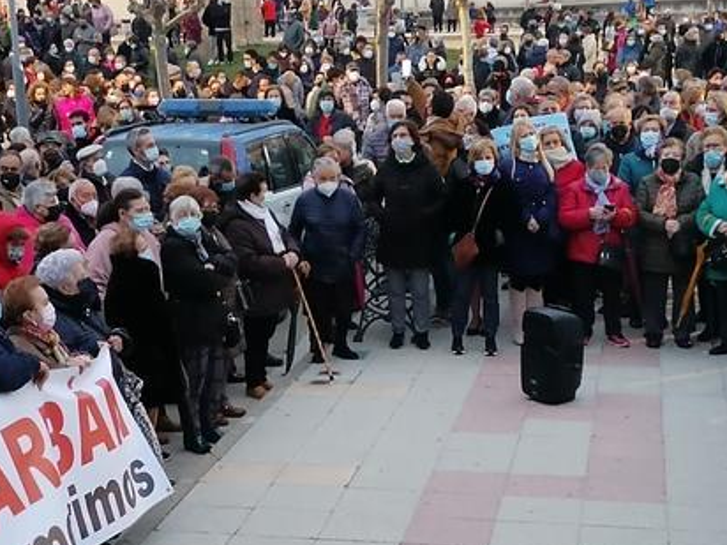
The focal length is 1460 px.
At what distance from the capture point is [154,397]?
984 centimetres

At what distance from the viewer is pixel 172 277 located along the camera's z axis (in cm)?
984

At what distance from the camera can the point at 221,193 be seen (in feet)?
39.9

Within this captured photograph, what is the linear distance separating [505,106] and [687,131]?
4.12 metres

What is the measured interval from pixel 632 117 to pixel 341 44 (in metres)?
22.8

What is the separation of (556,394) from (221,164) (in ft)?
13.3

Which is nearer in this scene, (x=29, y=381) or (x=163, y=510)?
(x=29, y=381)

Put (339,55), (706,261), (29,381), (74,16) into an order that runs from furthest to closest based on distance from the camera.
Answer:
1. (74,16)
2. (339,55)
3. (706,261)
4. (29,381)

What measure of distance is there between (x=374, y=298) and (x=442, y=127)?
5.65 ft

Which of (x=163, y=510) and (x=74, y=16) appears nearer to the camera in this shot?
(x=163, y=510)

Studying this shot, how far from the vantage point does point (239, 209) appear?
1124cm

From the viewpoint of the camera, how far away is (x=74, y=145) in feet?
59.0

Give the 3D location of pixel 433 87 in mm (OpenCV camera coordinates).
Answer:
(986, -2658, 21495)

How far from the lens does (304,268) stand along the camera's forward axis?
1206 cm

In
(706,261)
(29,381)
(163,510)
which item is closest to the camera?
(29,381)

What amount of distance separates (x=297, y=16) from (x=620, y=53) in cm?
1283

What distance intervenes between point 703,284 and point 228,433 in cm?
461

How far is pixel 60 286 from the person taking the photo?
8.74 metres

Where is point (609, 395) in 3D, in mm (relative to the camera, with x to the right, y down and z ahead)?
(1900, 965, 11442)

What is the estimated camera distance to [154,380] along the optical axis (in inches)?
387

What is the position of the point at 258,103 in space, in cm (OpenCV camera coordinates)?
(-121, -192, 1686)

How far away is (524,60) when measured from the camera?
3133 centimetres

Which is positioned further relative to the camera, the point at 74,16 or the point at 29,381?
the point at 74,16
